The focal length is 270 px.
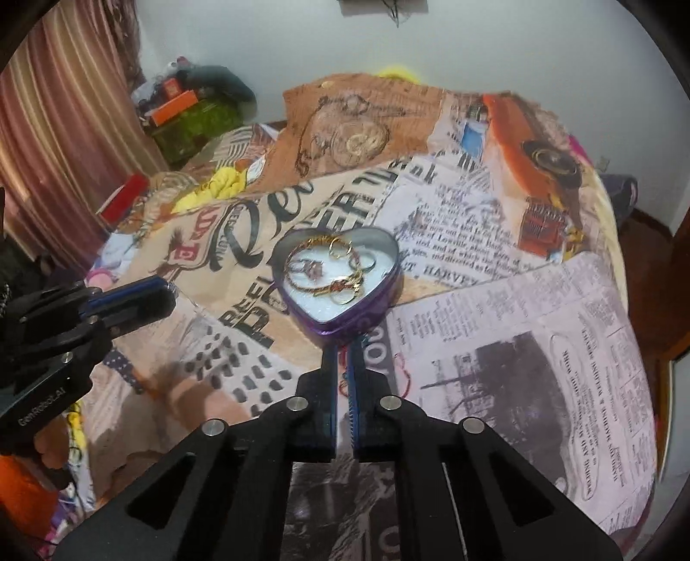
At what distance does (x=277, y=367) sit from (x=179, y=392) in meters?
0.08

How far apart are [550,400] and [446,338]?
92 millimetres

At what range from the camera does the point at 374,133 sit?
0.49 m

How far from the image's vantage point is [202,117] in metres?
1.19

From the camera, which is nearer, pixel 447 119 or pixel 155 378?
pixel 155 378

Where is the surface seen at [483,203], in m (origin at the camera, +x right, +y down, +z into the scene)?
(0.160, -0.088, 0.249)

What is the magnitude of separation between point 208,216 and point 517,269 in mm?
373

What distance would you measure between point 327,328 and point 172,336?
15.7cm

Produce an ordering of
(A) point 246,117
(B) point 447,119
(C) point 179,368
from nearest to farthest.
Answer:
(C) point 179,368
(B) point 447,119
(A) point 246,117

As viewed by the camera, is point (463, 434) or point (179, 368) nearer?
point (463, 434)

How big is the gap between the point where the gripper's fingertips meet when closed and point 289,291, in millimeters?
74

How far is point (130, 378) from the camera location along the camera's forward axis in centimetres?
19.7

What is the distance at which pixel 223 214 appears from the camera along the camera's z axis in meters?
0.32

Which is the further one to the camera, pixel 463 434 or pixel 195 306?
pixel 195 306

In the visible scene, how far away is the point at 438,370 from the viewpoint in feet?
0.53

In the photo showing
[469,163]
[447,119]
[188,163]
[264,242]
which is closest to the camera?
[264,242]

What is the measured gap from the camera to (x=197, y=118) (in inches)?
45.89

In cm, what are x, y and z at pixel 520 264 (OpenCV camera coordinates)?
(16.7, -1.9, 20.0)

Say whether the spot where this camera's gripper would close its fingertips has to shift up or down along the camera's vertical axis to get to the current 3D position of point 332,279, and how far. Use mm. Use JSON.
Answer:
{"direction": "up", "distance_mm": 41}

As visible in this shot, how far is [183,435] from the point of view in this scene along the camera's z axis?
0.14 m

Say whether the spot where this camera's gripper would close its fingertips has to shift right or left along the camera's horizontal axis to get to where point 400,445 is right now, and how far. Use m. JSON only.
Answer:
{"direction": "right", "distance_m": 0.017}

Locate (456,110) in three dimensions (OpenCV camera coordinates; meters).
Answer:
(0.308, -0.447, 0.523)

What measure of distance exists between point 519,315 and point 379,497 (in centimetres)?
16.2

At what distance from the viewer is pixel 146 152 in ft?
4.24

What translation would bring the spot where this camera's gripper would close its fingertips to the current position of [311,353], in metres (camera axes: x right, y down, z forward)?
(-0.019, 0.012, 0.055)

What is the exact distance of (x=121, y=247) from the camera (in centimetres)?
64.5

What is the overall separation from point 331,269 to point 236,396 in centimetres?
11.9
